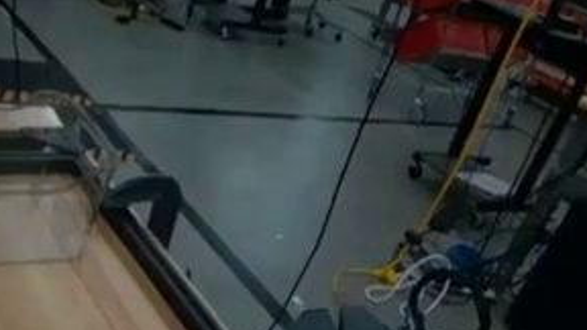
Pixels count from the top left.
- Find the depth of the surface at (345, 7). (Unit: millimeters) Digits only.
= 5429
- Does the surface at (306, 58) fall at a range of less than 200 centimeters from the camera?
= no
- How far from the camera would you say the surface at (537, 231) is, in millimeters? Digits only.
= 2622
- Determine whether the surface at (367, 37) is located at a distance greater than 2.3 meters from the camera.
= yes
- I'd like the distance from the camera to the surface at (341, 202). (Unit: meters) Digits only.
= 2.885
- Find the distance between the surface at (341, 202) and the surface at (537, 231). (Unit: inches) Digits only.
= 31.0
